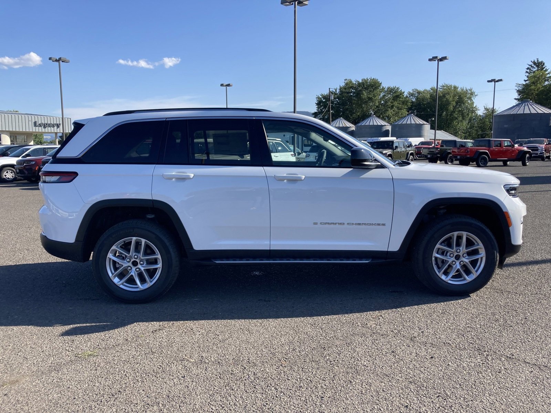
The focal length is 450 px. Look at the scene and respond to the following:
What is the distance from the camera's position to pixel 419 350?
11.4 feet

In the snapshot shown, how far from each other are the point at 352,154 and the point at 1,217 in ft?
29.4

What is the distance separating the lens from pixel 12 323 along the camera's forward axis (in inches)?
161

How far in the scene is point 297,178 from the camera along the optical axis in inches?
173

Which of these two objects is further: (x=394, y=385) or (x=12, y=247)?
(x=12, y=247)

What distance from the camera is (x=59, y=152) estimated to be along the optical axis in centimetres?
456

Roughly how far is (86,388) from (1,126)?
70166mm

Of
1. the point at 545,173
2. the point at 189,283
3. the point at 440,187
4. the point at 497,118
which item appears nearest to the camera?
the point at 440,187

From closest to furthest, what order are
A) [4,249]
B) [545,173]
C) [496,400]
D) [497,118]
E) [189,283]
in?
[496,400]
[189,283]
[4,249]
[545,173]
[497,118]

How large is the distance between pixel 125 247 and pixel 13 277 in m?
1.98

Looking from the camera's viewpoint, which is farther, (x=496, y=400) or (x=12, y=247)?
(x=12, y=247)

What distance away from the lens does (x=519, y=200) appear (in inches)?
186

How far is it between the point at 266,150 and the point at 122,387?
8.31ft

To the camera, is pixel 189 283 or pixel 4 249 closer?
pixel 189 283

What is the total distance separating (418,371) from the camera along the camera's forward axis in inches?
124

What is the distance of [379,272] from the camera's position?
5605mm

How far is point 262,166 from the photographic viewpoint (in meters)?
4.47

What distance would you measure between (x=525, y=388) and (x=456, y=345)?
66 cm

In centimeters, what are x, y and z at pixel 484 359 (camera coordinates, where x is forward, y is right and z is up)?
(331, 154, -114)

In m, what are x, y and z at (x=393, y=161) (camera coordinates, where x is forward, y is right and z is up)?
(4.75, 1.25, 0.47)

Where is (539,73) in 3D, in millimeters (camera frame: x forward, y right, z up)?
(79188, 46677, 23628)

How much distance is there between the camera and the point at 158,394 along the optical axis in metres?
2.91

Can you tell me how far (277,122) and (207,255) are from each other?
60.7 inches
